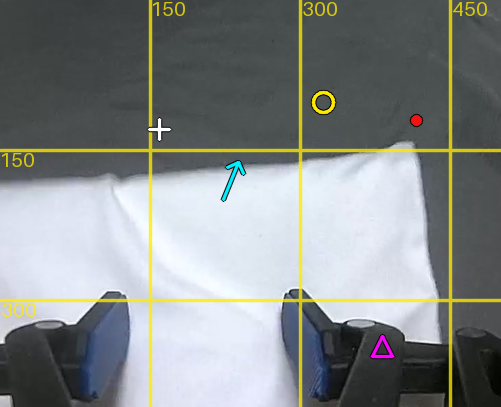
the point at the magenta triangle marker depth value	9.0 centimetres.
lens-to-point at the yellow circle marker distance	25.1 centimetres.
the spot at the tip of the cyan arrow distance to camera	22.7 centimetres.
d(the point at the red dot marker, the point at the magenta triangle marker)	15.8 centimetres.
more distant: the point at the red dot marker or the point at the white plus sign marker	The point at the white plus sign marker.
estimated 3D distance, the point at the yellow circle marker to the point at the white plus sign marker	8.6 centimetres.
